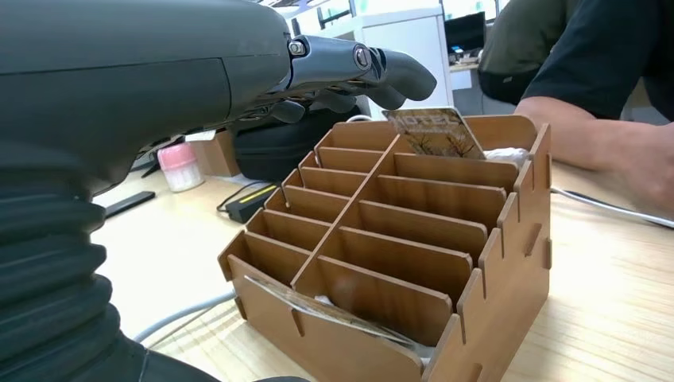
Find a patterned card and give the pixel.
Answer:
(433, 132)

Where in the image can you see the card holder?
[415, 235]

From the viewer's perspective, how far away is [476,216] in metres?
0.205

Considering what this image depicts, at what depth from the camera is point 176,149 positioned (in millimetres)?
849
